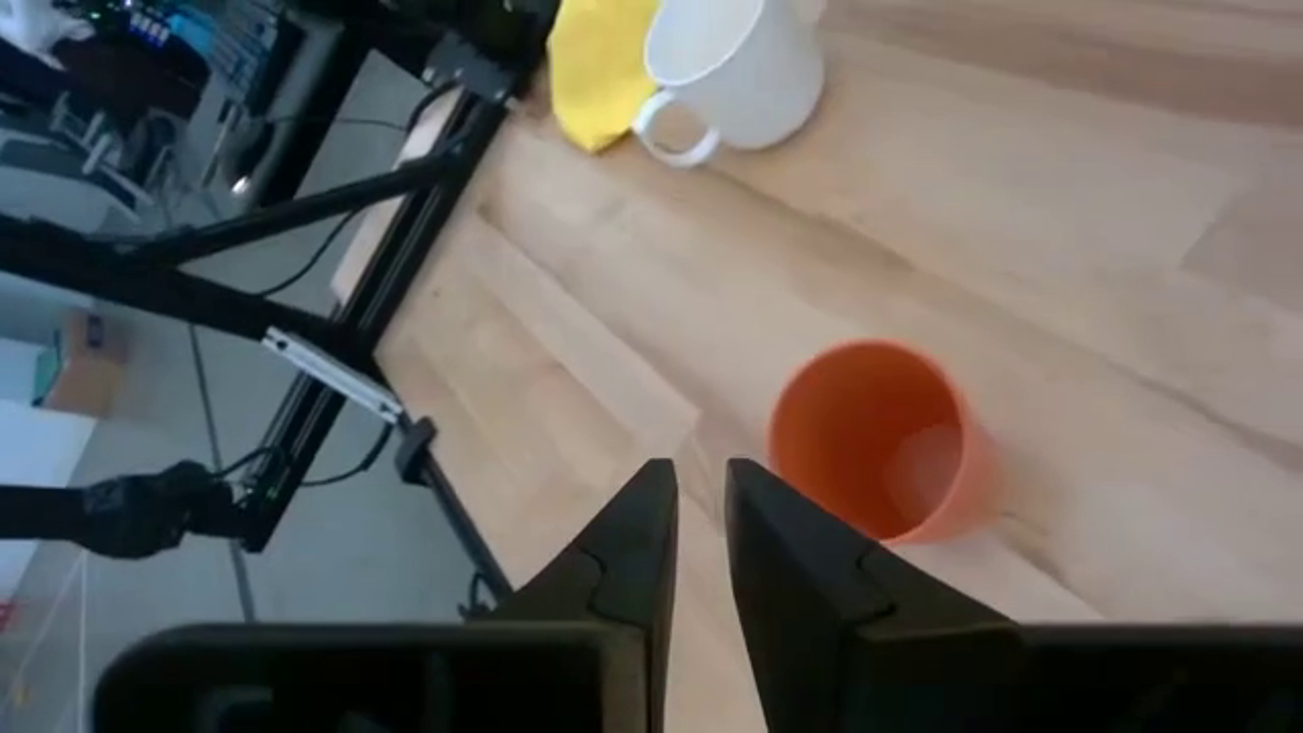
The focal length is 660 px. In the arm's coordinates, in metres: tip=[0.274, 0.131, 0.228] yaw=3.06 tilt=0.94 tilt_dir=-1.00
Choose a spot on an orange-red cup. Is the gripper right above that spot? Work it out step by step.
Orange-red cup: pixel (878, 442)
Spot straight below the gripper: (1023, 556)
Error right in the image ≈ -0.052 m
Error up in the image ≈ 0.056 m
Image right, in the arm's axes = (cos(yaw), sin(yaw)) = (cos(3.06), sin(3.06)) = (-0.997, 0.082)
Image up, in the arm's axes = (-sin(yaw), cos(yaw)) = (-0.082, -0.997)
Move = error right × image right + error up × image up = -0.052 × (-0.997, 0.082) + 0.056 × (-0.082, -0.997) = (0.047, -0.060) m
New position = tip + move = (0.274, 0.131) + (0.047, -0.060) = (0.321, 0.071) m
Length of the move = √(0.047² + (-0.060)²) = 0.076 m
Lined up (within 0.02 m)? 0.076 ≥ 0.02, so no
